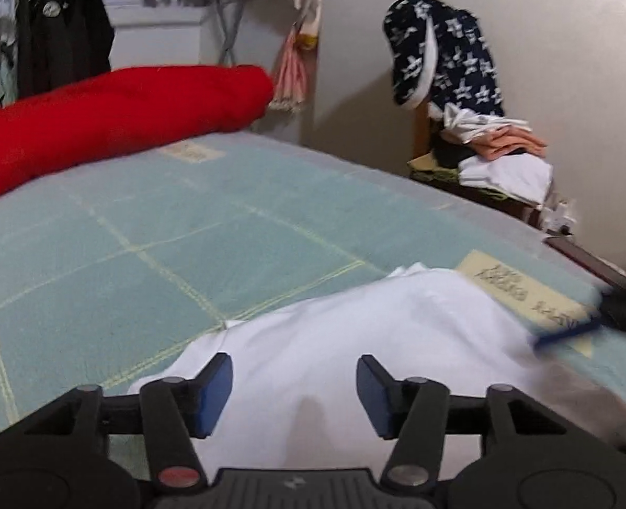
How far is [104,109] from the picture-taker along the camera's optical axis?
0.598 meters

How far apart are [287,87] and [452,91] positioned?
1059mm

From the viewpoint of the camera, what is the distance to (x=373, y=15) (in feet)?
4.708

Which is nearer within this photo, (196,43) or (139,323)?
(139,323)

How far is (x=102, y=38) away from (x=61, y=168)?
4.697ft

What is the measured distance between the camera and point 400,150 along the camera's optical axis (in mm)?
1609

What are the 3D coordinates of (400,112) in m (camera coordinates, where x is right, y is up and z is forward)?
(0.369, 0.591, 1.536)

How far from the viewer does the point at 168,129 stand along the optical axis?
2.232 feet

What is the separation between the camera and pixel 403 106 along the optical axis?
1.091 m

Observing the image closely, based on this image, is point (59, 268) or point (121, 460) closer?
point (121, 460)

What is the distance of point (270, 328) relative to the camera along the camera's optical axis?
0.236m

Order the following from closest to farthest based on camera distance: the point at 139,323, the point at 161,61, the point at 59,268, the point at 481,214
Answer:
the point at 139,323
the point at 59,268
the point at 481,214
the point at 161,61

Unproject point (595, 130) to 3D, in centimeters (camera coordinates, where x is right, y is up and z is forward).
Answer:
(95.9, 43.0, 102.8)

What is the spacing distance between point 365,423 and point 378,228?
280mm

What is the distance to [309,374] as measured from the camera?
0.210 metres

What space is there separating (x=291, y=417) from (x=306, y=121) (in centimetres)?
190.2

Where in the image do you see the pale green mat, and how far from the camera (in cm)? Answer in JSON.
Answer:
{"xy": [100, 263], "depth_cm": 32.7}

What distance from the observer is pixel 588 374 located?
0.831 ft
